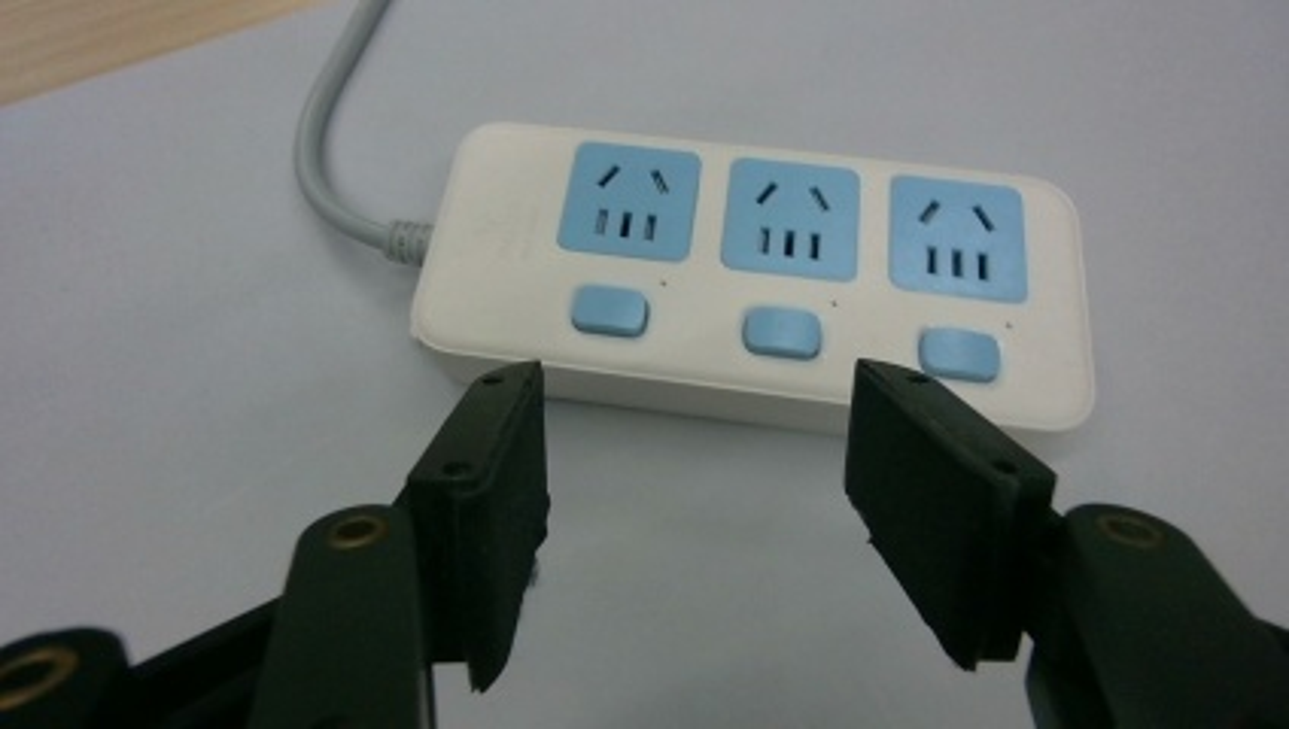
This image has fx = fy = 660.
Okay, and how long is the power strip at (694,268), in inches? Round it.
6 in
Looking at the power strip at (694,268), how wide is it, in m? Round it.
0.07 m
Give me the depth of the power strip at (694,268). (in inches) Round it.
7 in
